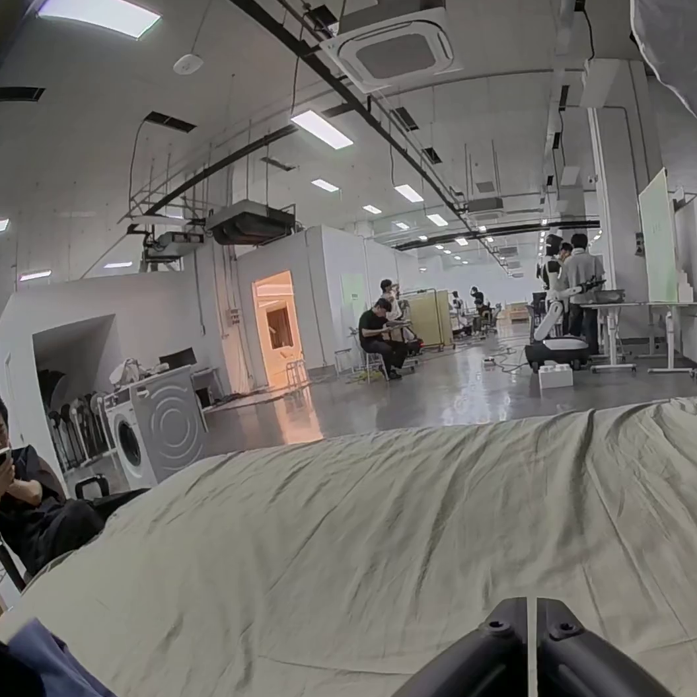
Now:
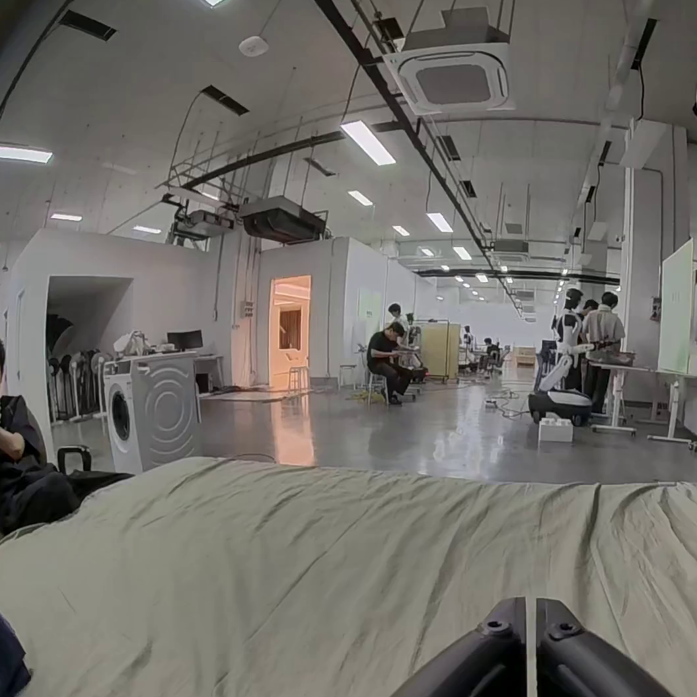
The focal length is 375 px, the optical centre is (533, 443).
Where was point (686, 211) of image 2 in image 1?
[656, 143]
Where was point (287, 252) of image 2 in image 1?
[262, 253]
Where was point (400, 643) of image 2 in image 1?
[407, 567]
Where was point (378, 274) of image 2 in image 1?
[357, 256]
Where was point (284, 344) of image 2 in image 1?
[276, 343]
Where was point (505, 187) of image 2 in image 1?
[469, 148]
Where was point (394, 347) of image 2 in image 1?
[383, 322]
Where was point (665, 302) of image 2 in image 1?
[647, 235]
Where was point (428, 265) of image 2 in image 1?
[405, 238]
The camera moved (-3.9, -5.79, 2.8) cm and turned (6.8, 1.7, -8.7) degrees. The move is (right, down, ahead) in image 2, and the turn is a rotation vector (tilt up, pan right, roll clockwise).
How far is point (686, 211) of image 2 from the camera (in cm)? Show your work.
Match in image 1: (656, 143)
Lens distortion: too large to triangulate
Estimated depth ~ 518.6 cm
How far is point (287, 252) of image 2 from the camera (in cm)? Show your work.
Match in image 1: (262, 253)
Lens distortion: too large to triangulate
Estimated depth ~ 580.9 cm
